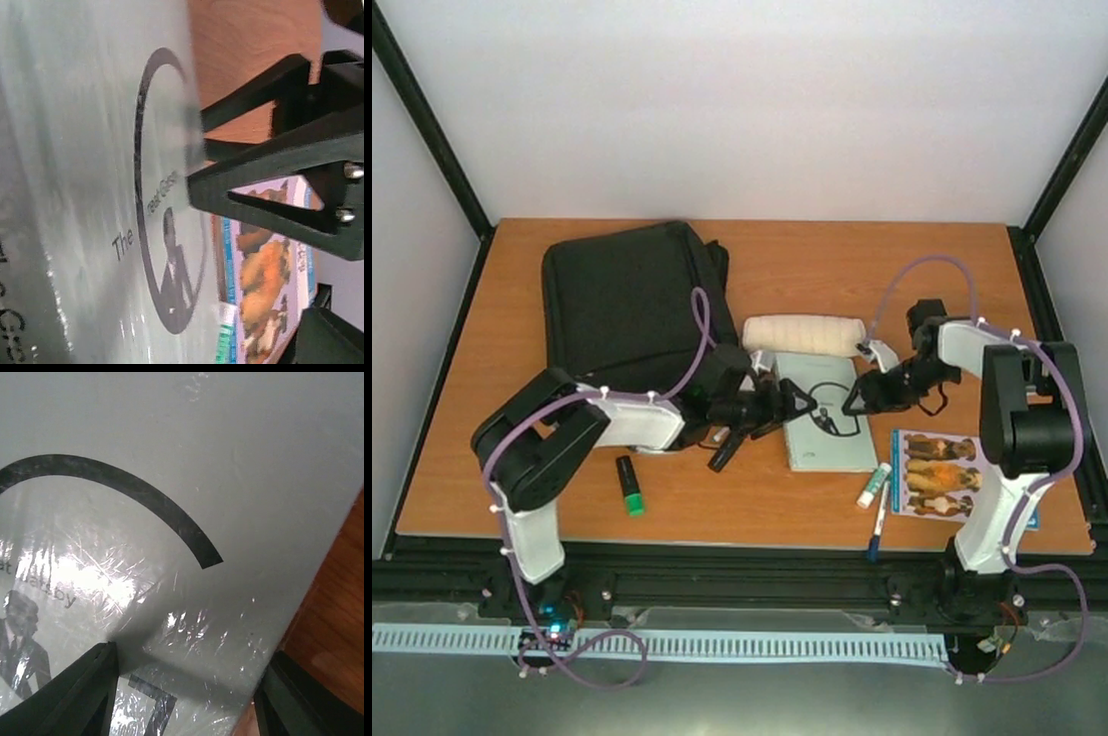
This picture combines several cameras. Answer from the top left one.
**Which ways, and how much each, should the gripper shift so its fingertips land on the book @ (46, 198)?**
2.0 centimeters left, 4.2 centimeters up, 1.2 centimeters back

